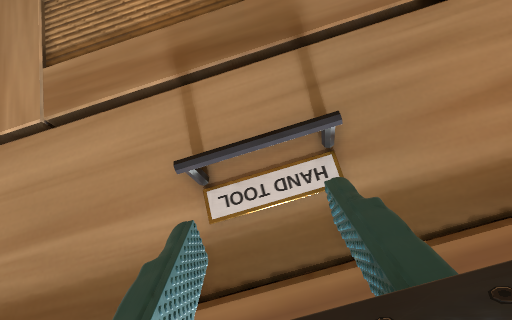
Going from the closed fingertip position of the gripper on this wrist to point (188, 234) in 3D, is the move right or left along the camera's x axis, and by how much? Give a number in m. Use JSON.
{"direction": "left", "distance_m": 0.036}

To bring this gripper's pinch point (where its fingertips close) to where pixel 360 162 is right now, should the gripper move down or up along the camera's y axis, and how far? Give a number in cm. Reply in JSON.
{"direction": "up", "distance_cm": 2.9}

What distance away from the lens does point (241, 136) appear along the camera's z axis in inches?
11.32

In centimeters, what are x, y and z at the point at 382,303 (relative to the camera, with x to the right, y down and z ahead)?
(2.4, 2.7, 6.8)

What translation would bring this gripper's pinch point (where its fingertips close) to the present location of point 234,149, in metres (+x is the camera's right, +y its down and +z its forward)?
(-0.019, -0.038, 0.057)

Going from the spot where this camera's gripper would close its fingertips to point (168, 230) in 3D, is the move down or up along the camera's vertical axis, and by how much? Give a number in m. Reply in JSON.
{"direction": "down", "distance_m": 0.022}

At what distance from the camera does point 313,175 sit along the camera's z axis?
264mm

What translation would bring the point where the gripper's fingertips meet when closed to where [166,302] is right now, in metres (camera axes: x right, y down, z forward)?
(-0.035, 0.017, -0.062)

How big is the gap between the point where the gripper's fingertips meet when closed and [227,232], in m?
0.086

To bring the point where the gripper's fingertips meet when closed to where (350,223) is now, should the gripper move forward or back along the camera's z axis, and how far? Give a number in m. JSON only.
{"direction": "back", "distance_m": 0.054}

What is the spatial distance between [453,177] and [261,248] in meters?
0.141

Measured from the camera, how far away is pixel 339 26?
1.026ft

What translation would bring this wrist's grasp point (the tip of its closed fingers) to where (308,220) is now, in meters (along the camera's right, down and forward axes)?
(0.033, 0.012, 0.072)

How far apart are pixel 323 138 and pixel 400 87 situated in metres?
0.077

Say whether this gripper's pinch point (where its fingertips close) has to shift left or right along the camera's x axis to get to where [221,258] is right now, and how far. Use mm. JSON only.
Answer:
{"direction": "left", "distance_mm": 29}

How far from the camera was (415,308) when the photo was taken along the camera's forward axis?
0.209ft

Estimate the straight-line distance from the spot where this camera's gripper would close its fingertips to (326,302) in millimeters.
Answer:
78

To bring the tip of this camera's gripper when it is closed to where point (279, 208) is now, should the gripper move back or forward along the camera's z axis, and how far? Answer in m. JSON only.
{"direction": "forward", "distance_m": 0.079}

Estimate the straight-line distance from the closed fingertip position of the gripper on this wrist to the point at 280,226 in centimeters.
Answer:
7.7

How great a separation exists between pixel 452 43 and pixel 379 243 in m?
0.241
